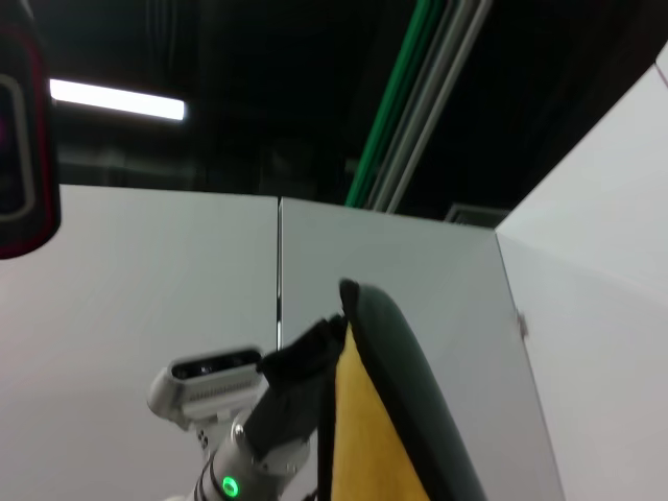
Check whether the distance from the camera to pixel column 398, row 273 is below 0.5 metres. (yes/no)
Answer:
No.
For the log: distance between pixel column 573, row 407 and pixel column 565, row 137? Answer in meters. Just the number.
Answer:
1.604
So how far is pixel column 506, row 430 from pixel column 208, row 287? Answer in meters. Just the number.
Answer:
0.436
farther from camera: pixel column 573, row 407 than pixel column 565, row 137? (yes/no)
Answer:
No.
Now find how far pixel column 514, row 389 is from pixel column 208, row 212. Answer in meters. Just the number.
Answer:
0.501
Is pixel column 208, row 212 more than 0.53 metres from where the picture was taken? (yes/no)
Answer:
Yes.
